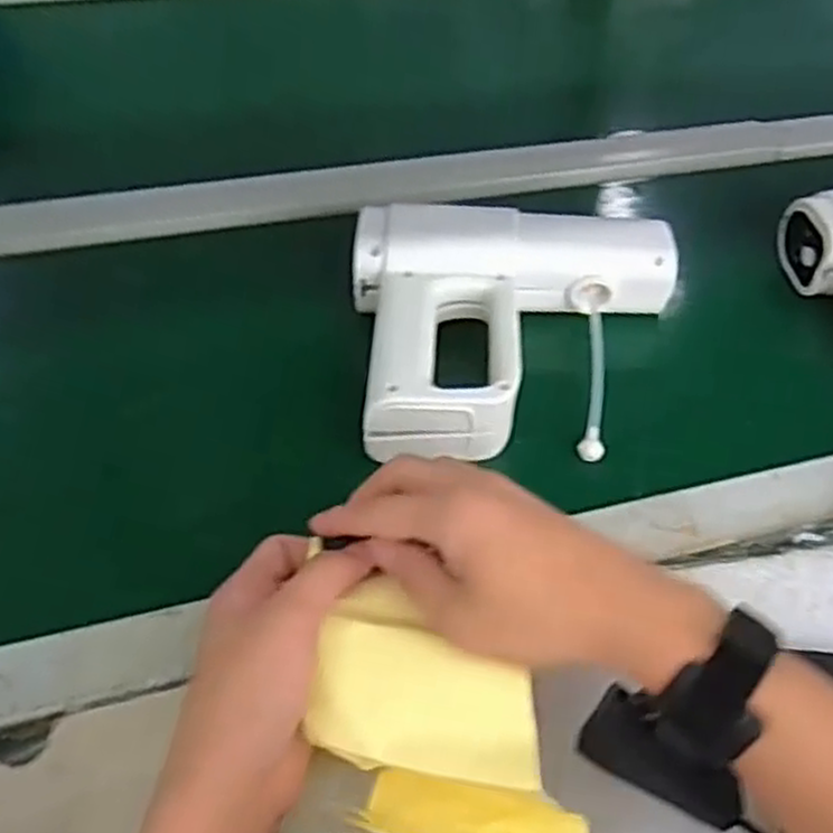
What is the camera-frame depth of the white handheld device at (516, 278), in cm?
54.4
